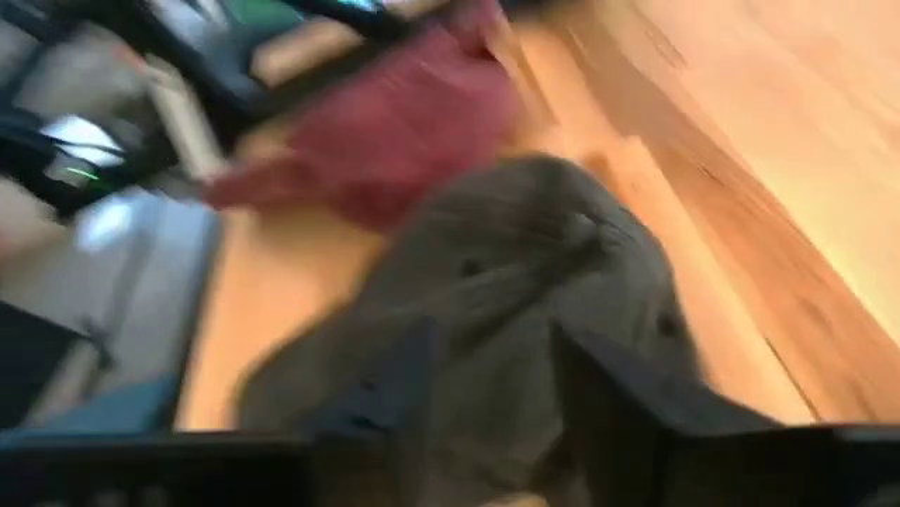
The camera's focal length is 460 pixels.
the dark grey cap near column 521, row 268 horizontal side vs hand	right
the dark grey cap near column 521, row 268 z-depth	21 cm
